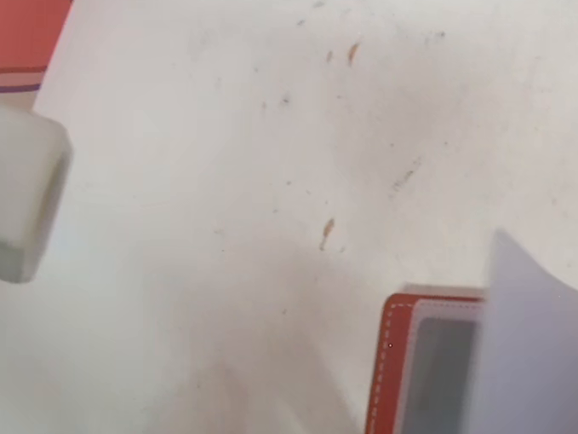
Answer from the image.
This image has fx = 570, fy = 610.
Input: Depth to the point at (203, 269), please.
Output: 25.3 centimeters.
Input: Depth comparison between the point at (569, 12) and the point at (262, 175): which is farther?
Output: The point at (262, 175).
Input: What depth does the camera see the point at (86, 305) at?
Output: 32.2 centimeters.
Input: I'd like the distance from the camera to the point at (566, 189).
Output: 13.7 centimeters.
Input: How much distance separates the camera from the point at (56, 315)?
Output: 34.5 centimeters.
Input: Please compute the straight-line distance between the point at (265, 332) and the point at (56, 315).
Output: 17.3 centimeters.
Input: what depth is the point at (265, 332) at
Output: 21.2 centimeters.
